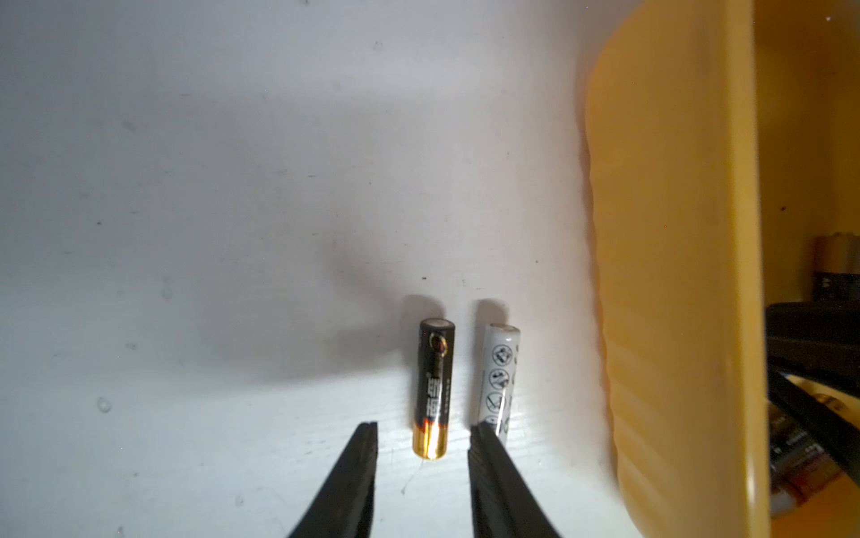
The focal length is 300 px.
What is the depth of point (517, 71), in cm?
11.8
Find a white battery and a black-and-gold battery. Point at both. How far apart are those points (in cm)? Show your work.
White battery: at (500, 372), depth: about 11.7 cm
Black-and-gold battery: at (432, 396), depth: about 11.4 cm
Difference in the image plane: about 2.7 cm
Depth difference = 11.7 - 11.4 = 0.3 cm
Total distance = sqrt(difference in the image plane^2 + depth difference^2) = sqrt(2.7^2 + 0.3^2) = 2.7 cm
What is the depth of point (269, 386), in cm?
11.8
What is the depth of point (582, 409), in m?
0.137
